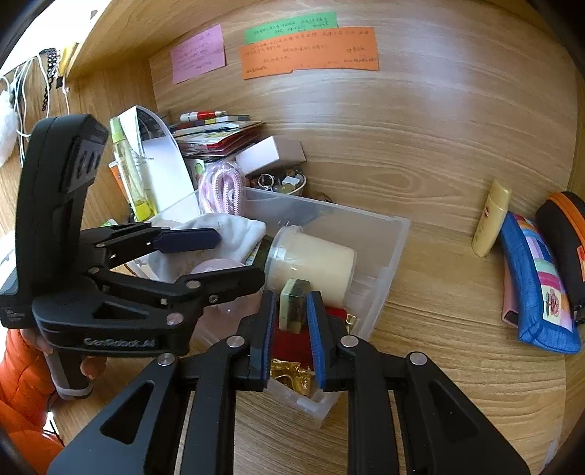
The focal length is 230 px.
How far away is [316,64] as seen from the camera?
0.229 meters

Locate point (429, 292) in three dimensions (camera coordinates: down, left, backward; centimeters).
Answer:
(5.2, -14.7, -20.0)

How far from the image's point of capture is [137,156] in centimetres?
31.4

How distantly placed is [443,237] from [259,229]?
0.251 m

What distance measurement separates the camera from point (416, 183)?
0.871 ft

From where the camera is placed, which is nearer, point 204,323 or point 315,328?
point 315,328

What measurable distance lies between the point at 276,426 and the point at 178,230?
17.2 centimetres

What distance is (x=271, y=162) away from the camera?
0.273 meters

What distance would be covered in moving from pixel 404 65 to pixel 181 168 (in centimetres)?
32.4

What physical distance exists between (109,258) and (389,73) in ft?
1.112

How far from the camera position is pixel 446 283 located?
0.204m

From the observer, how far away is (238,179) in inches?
9.58

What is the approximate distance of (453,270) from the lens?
215 millimetres

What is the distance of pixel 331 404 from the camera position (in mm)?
75

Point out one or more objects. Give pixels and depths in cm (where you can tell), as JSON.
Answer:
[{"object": "yellow lotion bottle", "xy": [490, 219]}, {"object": "cream jar", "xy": [314, 269], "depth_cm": 16.9}, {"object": "clear plastic bin", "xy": [388, 263]}, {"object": "mahjong tile", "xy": [293, 309], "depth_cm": 14.9}, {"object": "blue pencil pouch", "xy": [538, 289]}]

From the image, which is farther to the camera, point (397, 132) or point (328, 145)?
point (328, 145)

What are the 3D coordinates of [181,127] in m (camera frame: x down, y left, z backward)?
(-0.206, 0.192, -0.332)

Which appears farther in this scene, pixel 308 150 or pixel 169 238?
pixel 308 150
